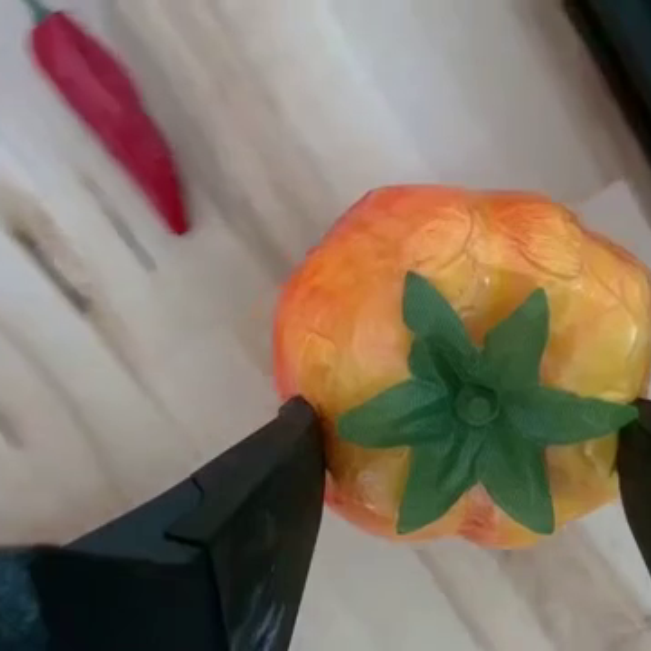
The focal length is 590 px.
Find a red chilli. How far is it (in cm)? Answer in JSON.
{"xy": [87, 73], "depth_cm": 13.7}
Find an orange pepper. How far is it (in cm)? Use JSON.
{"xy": [498, 245], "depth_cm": 10.1}
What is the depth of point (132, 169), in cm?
14.2
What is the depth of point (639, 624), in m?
0.178
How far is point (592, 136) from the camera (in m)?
0.157
